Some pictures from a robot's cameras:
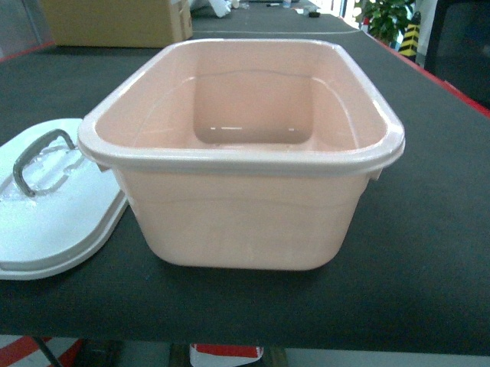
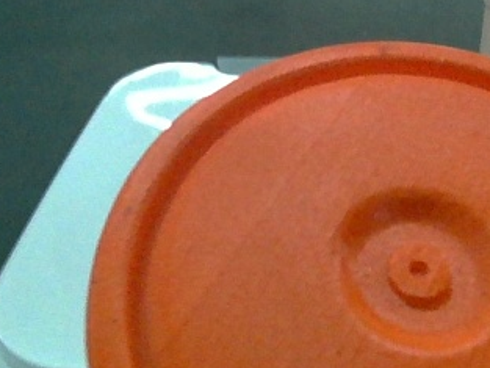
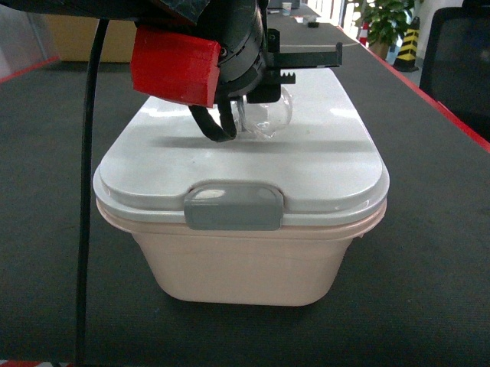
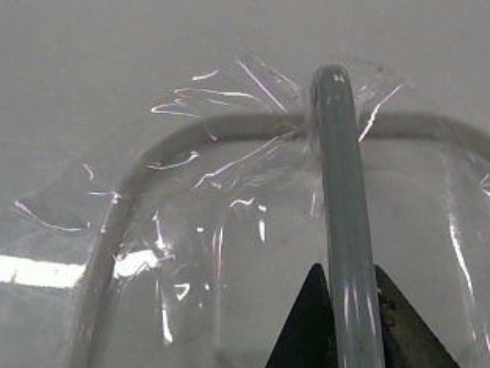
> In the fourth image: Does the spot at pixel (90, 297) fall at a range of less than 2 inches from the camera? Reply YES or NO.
NO
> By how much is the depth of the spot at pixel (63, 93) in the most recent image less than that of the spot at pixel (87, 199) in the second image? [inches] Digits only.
9.9
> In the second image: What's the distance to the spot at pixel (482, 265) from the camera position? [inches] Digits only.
2.7
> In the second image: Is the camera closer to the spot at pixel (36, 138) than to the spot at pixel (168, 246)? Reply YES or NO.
NO
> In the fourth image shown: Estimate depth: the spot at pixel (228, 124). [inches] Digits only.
5.5
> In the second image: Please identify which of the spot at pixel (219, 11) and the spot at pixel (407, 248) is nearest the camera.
spot at pixel (407, 248)
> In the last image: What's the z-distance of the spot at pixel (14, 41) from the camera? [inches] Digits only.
6.1
